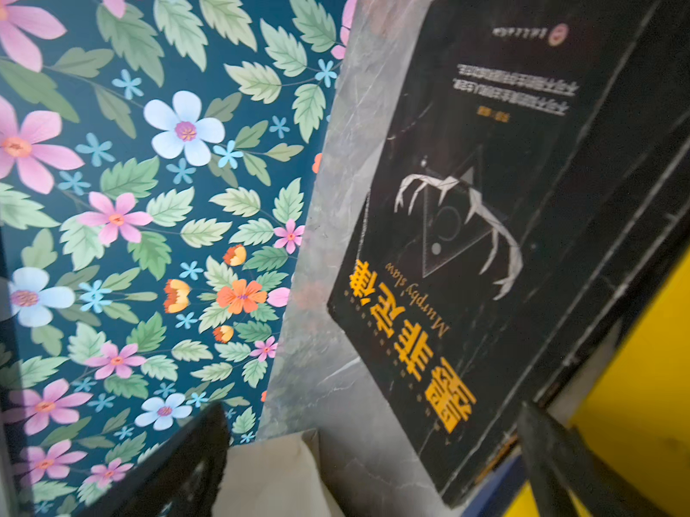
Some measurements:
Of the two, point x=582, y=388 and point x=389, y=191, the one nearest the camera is point x=582, y=388.
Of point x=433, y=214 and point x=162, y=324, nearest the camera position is point x=433, y=214.
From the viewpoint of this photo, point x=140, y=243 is 17.0 inches away.
